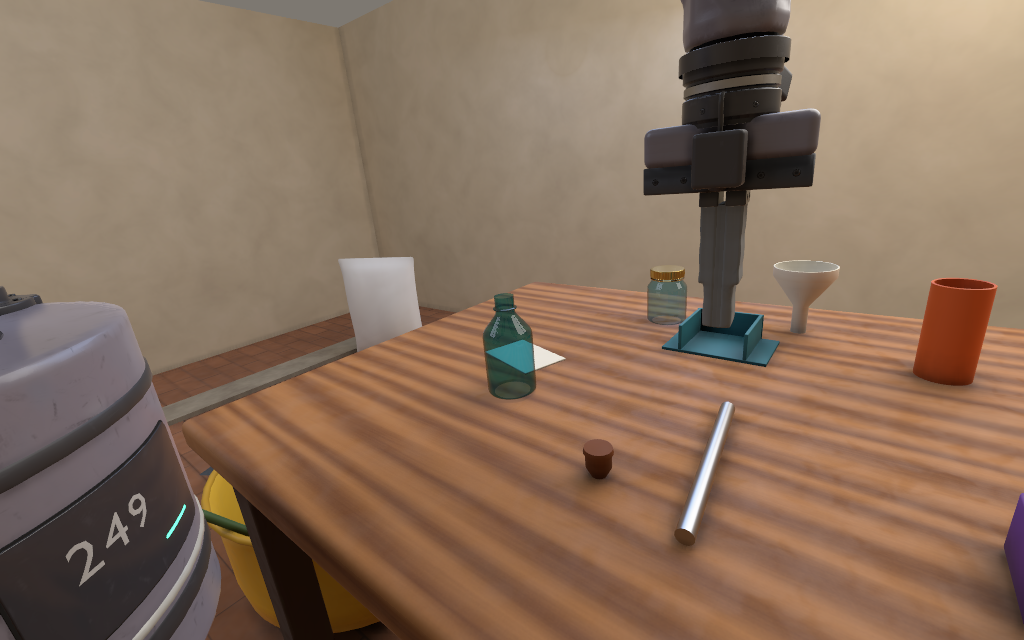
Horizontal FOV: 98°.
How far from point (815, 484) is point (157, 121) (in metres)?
3.753

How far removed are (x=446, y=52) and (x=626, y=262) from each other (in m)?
1.881

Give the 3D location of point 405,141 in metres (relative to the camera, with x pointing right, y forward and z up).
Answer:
(-0.839, 3.533, 1.405)

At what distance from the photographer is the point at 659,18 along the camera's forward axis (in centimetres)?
217.5

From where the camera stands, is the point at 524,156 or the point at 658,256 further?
the point at 524,156

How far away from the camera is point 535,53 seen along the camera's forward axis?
263.0 cm

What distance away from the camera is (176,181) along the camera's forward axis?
2.940 metres

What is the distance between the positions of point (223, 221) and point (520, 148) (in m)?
2.158

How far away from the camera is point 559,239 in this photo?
9.538ft

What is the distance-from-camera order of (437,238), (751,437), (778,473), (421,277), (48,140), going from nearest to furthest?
1. (778,473)
2. (751,437)
3. (48,140)
4. (437,238)
5. (421,277)

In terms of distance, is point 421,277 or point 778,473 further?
point 421,277

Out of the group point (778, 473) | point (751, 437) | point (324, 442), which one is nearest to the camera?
point (778, 473)

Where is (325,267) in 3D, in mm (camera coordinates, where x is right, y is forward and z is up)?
(-1585, 3814, 446)

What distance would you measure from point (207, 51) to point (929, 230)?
4.130 meters

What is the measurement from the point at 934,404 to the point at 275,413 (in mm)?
821

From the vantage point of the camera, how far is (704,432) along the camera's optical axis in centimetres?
49.7

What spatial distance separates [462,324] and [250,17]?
11.552 ft

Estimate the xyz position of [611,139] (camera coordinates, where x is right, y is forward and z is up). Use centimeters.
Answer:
(55.4, 249.9, 100.5)

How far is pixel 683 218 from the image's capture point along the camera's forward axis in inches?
93.77

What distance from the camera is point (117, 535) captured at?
28.6 cm

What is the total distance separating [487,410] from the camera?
585mm

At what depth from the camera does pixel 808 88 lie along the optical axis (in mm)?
1903

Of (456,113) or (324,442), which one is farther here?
(456,113)
